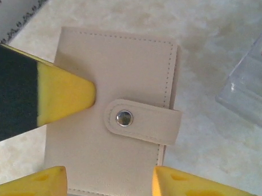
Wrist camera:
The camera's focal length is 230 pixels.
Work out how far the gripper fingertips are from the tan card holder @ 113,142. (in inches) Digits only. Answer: 1.8
